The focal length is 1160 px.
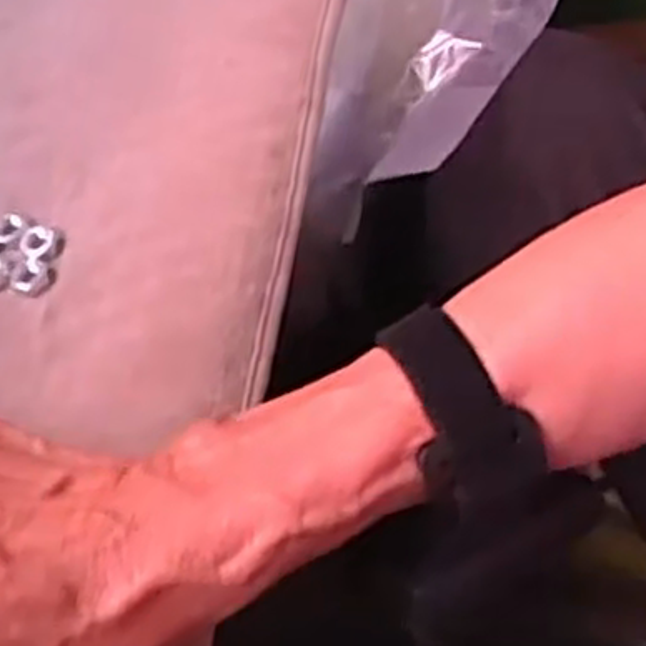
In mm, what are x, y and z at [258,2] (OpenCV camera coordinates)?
(-28, -138, 487)

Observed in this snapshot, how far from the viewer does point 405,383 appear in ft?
1.108

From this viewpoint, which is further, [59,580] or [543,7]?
[543,7]

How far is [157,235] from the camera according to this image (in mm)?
437

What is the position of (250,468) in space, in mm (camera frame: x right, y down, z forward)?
(-20, 40, 333)

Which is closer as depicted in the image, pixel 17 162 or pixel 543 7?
pixel 17 162

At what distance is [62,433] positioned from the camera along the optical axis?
0.400 metres

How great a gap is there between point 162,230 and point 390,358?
0.130 metres

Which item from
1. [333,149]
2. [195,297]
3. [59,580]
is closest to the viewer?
[59,580]

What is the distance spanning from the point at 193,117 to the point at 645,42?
19.71 inches

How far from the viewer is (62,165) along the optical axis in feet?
1.487

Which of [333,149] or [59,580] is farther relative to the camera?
[333,149]

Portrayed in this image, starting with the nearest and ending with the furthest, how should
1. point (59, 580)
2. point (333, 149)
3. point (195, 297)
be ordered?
point (59, 580), point (195, 297), point (333, 149)

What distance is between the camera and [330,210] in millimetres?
521

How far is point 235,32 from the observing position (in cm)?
47.9

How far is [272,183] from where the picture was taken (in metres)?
0.449

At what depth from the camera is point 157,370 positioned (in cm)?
40.8

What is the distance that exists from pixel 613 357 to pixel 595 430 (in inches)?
0.98

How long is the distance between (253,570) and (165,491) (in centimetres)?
3.2

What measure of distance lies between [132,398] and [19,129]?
5.23 inches

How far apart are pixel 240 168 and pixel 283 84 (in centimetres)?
4.6

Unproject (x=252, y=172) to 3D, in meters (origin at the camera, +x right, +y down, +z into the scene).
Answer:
(-0.028, -0.059, 0.452)

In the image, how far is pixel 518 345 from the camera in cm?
33.5
